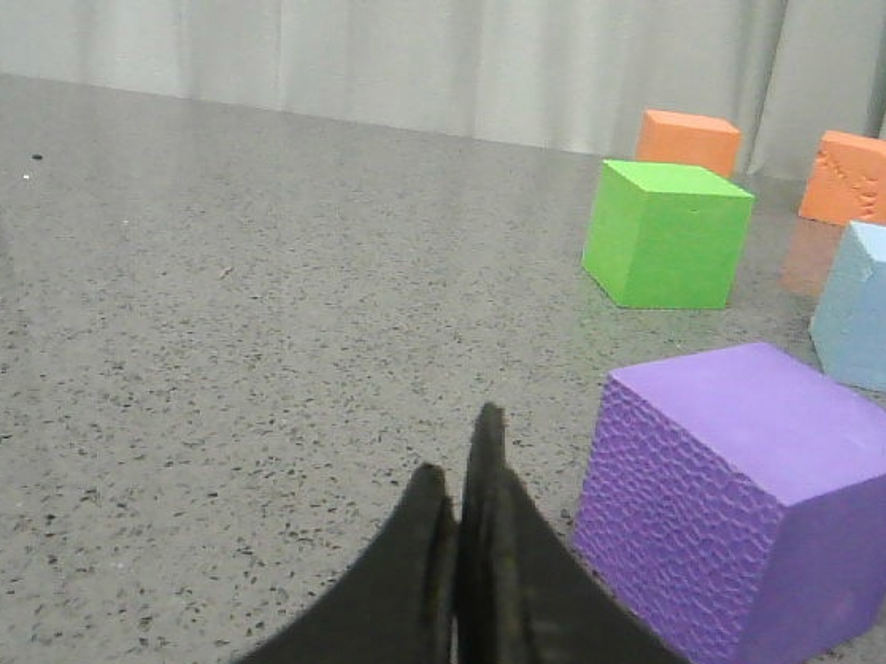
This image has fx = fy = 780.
Query: Check which of the green cube @ x=666, y=234 and the purple cube @ x=750, y=501 is farther from the camera.
Result: The green cube.
Query: Tell me the width of the green cube @ x=666, y=234 in the real world. (in centimeters)
Result: 8.2 centimeters.
Query: How far is it from the purple cube @ x=750, y=501 over to the green cube @ x=666, y=234? (in centimeters)
Result: 23.9 centimeters.
